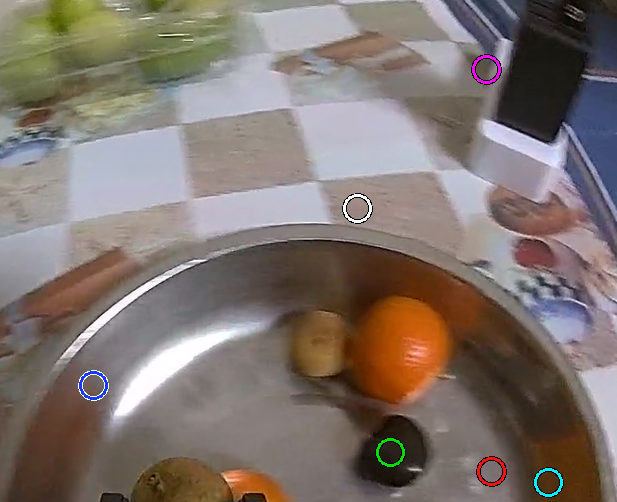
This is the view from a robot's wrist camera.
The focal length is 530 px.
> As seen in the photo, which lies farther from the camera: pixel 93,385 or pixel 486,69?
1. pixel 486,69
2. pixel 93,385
1
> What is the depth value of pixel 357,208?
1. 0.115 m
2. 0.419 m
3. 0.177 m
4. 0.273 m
4
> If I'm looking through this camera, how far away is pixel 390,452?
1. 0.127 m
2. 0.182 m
2
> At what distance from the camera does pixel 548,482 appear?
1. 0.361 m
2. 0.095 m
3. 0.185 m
3
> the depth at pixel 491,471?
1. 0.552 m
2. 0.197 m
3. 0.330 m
2
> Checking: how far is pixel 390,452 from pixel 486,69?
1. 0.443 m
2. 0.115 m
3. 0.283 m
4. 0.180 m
3
